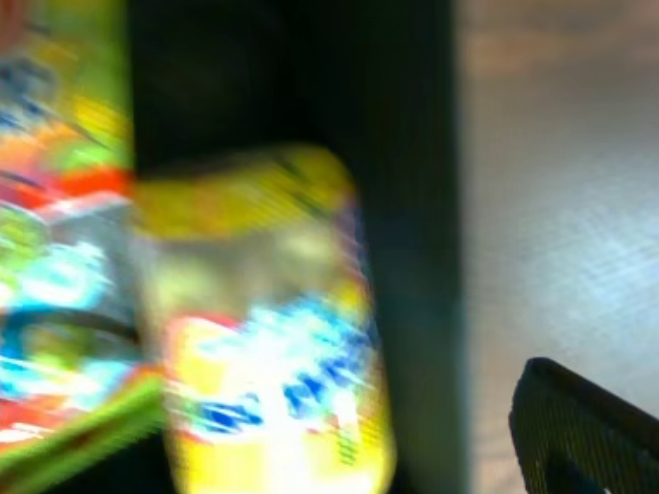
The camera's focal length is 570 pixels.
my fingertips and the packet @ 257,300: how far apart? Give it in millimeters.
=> 24 millimeters
